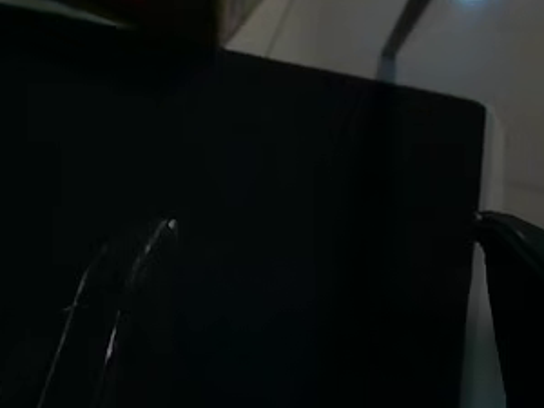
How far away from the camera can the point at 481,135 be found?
1.127 m

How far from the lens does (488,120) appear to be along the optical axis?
114.4cm

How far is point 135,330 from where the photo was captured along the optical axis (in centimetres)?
8.9

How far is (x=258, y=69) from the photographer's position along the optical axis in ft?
3.891

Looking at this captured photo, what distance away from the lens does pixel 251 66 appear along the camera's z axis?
1.187m

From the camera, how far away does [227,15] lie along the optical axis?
1.180 meters

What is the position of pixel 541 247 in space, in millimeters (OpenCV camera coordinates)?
(34, 5, 95)

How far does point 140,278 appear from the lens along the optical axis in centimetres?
9.1

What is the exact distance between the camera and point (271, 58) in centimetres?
121.4

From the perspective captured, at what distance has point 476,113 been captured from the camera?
1156mm
